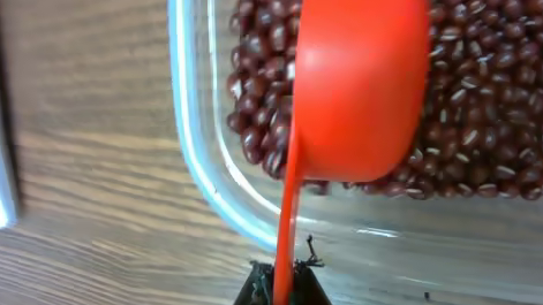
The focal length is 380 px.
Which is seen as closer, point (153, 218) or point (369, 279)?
point (369, 279)

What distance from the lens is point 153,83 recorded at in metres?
0.201

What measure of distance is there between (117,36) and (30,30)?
66mm

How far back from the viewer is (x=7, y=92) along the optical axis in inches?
9.65

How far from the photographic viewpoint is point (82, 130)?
0.226 m

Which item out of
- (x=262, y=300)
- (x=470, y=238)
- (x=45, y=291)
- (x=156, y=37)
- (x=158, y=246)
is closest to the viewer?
(x=262, y=300)

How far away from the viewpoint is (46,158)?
24.1cm

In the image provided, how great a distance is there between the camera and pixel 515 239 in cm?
14.4

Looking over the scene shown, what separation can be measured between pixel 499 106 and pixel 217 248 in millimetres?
148

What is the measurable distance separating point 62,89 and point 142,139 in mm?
63

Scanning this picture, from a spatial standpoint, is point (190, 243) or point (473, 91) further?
point (190, 243)

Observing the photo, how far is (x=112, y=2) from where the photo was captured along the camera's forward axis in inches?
8.02

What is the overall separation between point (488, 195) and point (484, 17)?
0.184 ft

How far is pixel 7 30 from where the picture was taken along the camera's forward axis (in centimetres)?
23.7

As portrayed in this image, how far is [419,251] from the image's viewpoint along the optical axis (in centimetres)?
16.0

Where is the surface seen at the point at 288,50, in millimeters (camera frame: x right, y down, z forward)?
(6, -32, 117)

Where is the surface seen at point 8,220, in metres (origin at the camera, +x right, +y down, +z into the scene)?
(-0.168, 0.044, 0.248)
